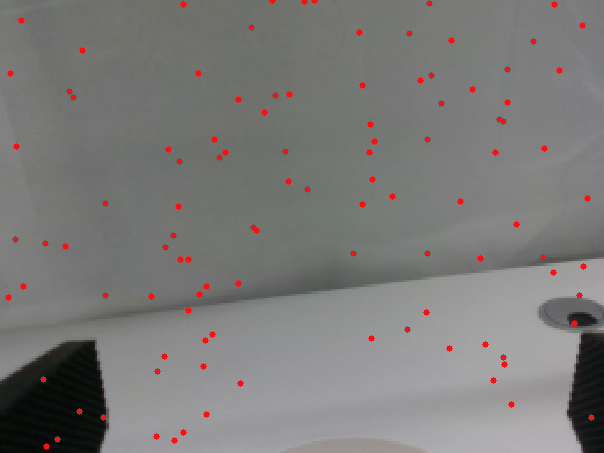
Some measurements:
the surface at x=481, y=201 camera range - 24.0 inches.
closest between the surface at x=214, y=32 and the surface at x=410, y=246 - The surface at x=214, y=32.
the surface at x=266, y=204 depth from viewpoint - 23.0 inches.
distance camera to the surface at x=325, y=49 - 21.0 inches.
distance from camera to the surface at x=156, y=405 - 18.0 inches.
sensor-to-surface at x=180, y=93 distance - 21.1 inches.
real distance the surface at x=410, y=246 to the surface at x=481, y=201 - 3.5 inches.
